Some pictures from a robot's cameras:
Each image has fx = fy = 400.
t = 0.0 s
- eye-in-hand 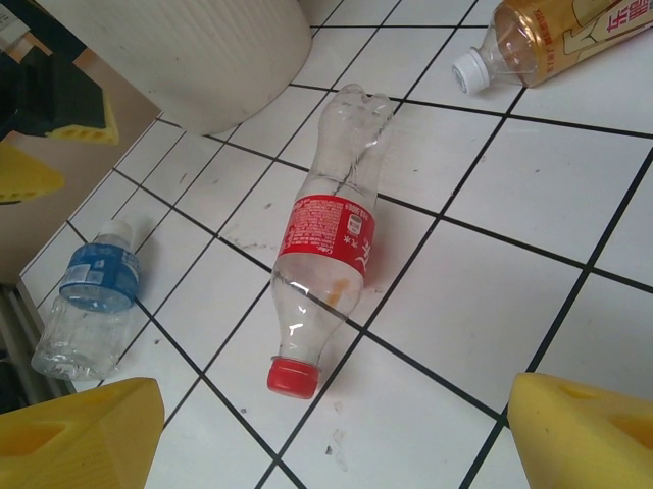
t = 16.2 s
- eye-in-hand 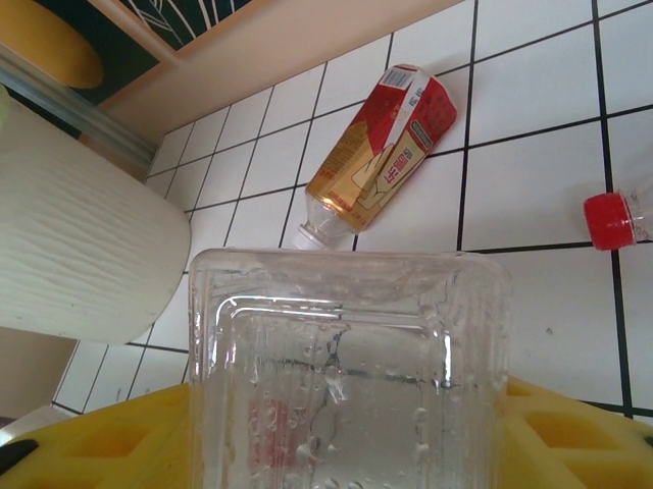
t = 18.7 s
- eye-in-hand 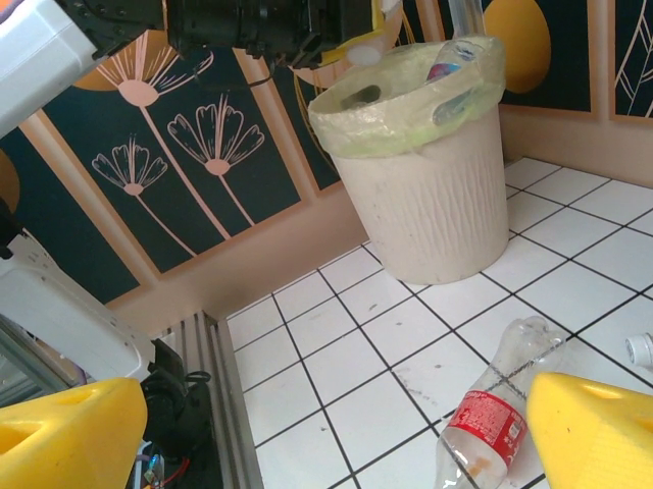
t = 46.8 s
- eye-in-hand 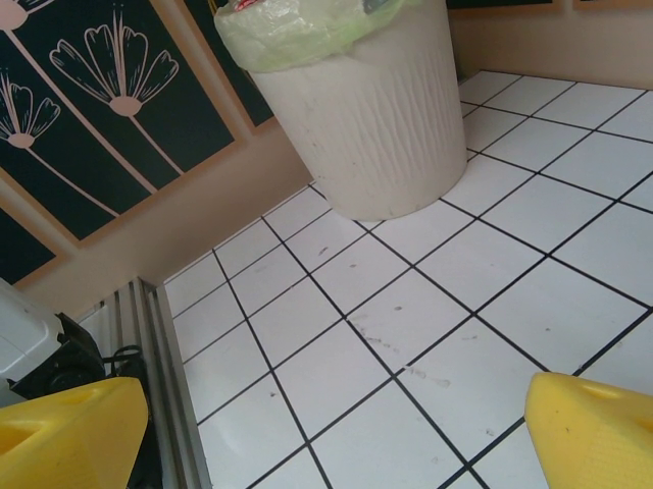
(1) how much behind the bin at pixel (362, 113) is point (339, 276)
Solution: around 7.4 centimetres
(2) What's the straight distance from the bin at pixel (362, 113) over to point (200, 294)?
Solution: around 35.8 centimetres
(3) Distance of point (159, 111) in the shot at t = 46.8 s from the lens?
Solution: around 63.1 centimetres
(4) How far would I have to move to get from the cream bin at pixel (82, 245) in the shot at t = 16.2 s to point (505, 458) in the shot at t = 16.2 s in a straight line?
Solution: around 47.1 centimetres
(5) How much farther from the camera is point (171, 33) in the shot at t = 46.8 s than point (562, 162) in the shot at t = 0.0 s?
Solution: 32.4 centimetres
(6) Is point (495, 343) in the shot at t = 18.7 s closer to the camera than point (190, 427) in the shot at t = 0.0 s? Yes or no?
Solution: no
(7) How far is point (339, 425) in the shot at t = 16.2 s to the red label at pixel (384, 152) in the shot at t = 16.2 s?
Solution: around 28.5 centimetres
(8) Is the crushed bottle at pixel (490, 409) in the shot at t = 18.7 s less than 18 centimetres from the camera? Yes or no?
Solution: no
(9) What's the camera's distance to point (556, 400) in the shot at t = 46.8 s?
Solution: around 8.1 centimetres
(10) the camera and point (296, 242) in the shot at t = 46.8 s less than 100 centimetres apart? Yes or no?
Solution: yes
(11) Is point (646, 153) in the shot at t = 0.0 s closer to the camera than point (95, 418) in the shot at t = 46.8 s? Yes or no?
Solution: no
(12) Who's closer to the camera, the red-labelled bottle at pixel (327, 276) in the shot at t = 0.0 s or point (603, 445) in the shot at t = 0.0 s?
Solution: point (603, 445) in the shot at t = 0.0 s
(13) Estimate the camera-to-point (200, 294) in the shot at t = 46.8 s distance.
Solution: around 60.7 centimetres
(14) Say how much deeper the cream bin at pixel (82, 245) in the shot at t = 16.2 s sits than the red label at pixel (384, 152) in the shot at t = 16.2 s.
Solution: around 10.1 centimetres
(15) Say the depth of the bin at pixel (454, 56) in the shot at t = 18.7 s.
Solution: around 51.1 centimetres
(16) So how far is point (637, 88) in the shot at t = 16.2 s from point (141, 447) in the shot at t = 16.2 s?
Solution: around 36.3 centimetres
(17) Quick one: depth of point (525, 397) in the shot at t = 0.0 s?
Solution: around 8.5 centimetres
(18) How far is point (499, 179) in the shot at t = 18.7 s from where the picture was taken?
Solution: around 57.2 centimetres
